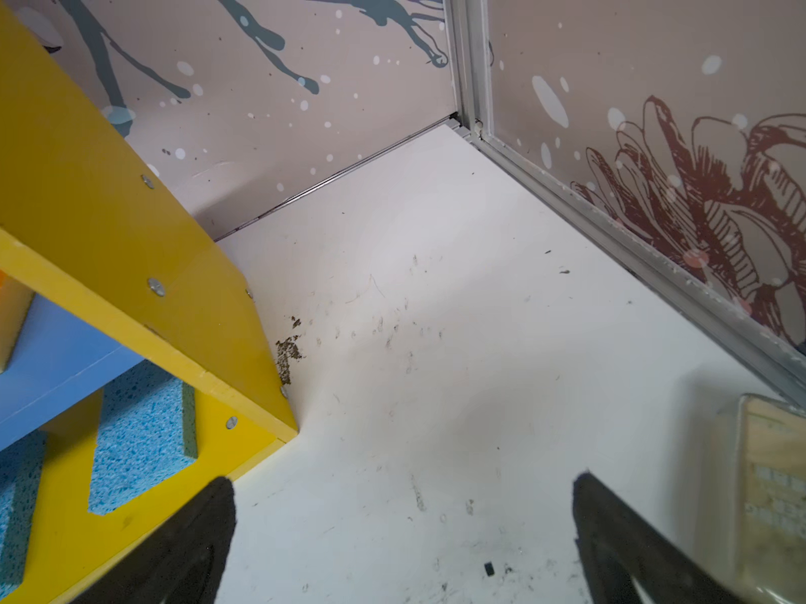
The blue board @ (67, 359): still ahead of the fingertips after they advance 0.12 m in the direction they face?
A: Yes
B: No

B

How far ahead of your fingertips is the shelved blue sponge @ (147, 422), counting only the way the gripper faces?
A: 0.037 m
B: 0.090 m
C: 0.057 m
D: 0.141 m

D

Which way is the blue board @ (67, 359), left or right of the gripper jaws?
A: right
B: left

B

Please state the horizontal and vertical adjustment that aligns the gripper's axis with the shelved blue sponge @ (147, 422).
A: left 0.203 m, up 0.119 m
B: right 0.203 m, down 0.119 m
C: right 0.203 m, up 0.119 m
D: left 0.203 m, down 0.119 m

D

